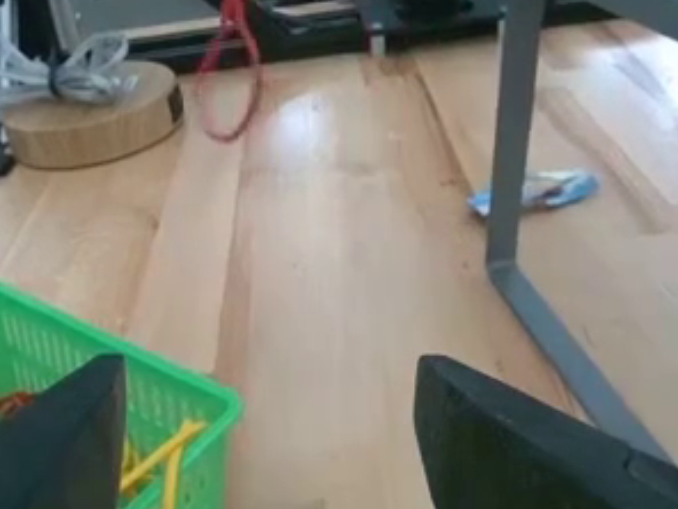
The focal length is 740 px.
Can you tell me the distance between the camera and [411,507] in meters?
0.263

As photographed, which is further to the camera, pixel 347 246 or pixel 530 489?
pixel 347 246

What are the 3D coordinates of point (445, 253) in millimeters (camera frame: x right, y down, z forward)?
(52, 0, 395)

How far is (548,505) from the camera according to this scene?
0.262ft

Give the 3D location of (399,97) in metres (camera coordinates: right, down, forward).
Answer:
(0.043, -0.118, 0.578)

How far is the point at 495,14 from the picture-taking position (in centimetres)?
65.8

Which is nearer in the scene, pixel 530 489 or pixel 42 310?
pixel 530 489

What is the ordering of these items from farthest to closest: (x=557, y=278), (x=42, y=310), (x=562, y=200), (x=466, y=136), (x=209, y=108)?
(x=209, y=108) → (x=466, y=136) → (x=562, y=200) → (x=557, y=278) → (x=42, y=310)

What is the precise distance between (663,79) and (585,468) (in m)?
0.537

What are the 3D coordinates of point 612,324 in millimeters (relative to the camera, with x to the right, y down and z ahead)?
(114, 30, 339)

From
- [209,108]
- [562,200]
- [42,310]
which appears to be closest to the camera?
[42,310]

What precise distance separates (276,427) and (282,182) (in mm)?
214

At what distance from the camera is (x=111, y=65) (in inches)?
20.89

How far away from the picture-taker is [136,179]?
501 millimetres

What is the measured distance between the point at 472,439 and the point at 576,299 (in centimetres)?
27.6

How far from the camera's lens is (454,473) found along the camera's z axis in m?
0.099

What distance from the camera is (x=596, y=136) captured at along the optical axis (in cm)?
49.4

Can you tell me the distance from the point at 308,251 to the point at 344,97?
0.719ft

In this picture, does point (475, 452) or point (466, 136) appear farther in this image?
point (466, 136)

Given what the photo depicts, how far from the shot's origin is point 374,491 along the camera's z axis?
10.60 inches

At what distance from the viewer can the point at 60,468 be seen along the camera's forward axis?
0.069 meters

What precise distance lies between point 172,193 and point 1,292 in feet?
0.661

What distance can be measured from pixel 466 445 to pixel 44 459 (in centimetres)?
5.2
